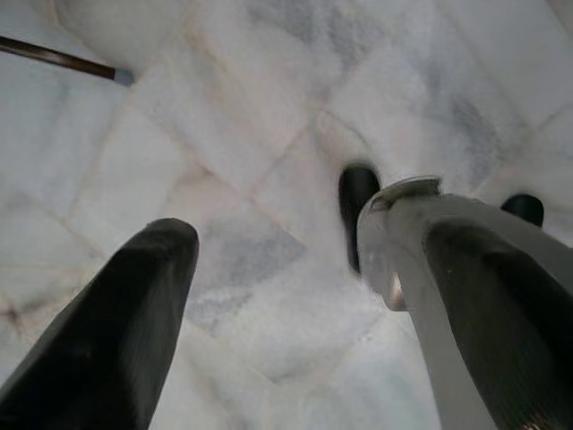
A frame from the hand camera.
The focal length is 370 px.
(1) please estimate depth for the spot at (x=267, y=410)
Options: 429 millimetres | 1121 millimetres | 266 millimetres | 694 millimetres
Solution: 694 millimetres
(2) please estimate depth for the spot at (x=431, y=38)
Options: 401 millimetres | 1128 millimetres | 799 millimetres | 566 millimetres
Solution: 566 millimetres
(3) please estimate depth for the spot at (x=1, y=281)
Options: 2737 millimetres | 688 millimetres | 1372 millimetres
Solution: 688 millimetres
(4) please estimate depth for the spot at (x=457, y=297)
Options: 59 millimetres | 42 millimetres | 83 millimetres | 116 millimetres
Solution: 83 millimetres
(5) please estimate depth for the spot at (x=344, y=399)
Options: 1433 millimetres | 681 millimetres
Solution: 681 millimetres
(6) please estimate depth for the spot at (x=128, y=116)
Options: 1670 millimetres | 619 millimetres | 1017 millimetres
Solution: 619 millimetres
